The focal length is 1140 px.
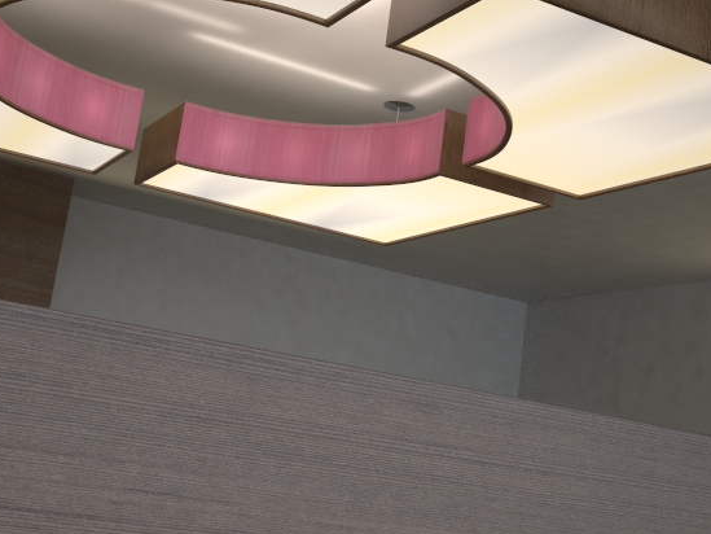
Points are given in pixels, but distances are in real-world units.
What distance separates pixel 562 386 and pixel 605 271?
1300 millimetres

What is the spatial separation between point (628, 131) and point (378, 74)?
1687 mm

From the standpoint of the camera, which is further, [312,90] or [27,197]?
[27,197]

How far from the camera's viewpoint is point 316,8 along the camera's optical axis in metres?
2.55

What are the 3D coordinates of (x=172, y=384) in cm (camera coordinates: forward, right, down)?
(116, -18, 12)

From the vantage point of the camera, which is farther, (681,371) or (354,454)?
(681,371)

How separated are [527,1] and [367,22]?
1.78 metres

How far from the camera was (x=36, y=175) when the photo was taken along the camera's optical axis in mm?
6990

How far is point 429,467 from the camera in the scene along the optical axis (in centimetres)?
129

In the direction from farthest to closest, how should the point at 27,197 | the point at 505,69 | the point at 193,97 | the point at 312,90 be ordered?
the point at 27,197, the point at 193,97, the point at 312,90, the point at 505,69

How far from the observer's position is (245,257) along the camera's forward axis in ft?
26.7

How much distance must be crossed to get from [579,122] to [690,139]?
1.00 ft

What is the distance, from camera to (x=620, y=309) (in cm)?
826

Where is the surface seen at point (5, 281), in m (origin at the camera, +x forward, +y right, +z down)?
(6.84, -2.10, 0.09)

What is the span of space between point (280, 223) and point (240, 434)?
641 centimetres

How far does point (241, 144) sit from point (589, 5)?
6.34 feet

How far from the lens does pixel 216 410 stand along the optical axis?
1.18 m

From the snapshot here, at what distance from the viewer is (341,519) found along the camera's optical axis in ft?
4.06

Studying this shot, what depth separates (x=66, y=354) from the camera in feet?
3.65

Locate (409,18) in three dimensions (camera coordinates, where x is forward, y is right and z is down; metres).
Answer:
(2.61, 0.12, -0.57)

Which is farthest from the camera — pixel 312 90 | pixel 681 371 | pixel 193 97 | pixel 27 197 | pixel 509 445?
pixel 681 371

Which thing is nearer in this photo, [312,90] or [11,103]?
[11,103]

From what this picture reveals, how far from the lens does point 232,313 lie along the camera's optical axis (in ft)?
26.4
